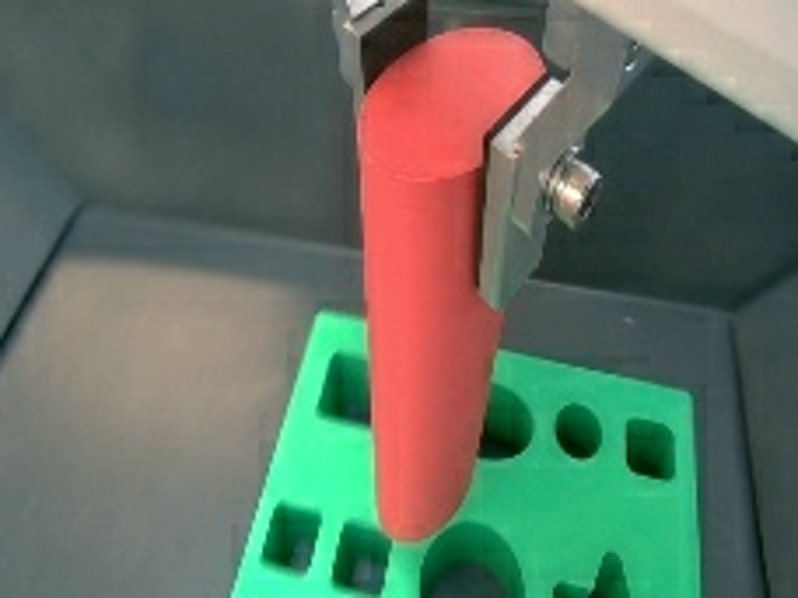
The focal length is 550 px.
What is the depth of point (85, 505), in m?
0.352
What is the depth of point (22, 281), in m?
0.434
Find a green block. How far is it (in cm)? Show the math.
Location: (582, 508)
Edges: (250, 545), (698, 545)
Apparent span = 698 − 250 = 448 px
Physical span ≈ 23.3 cm
Depth = focal length × physical span / apparent span = 550 × 23.3 / 448 = 28.6 cm
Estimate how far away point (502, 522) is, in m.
0.288
